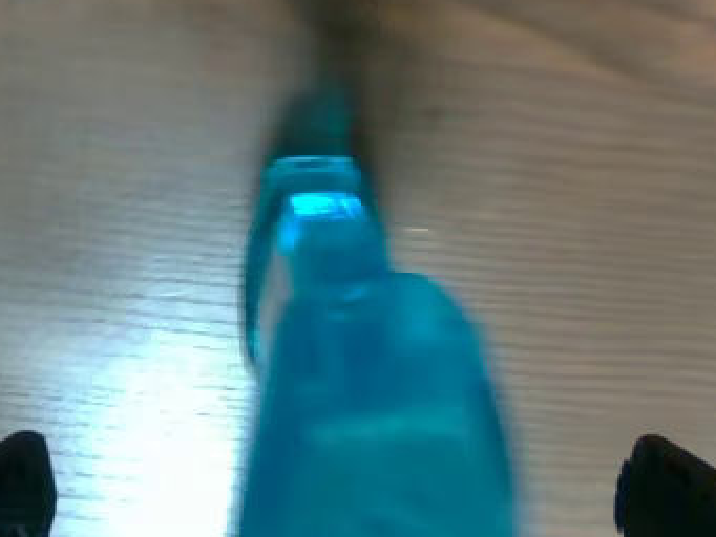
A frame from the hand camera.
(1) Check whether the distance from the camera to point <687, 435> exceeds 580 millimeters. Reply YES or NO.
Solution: NO
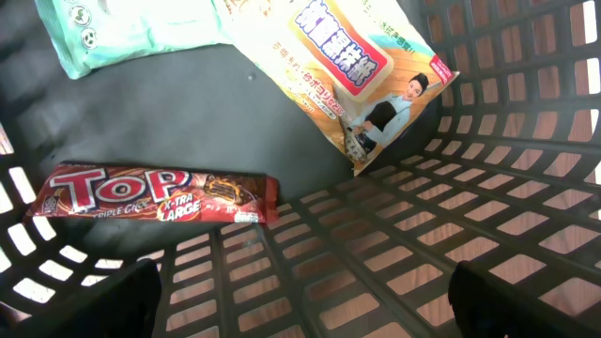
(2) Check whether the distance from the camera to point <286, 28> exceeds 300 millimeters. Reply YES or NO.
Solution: NO
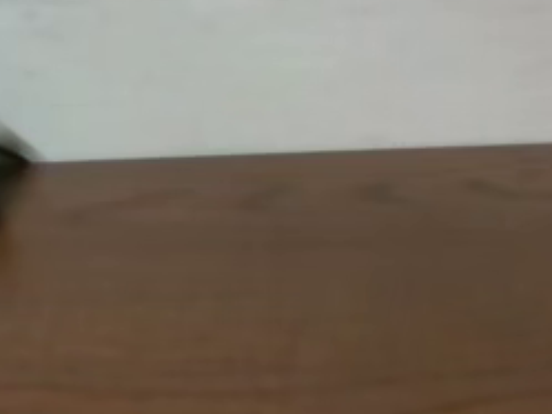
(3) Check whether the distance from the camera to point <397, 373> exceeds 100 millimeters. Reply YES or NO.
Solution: YES
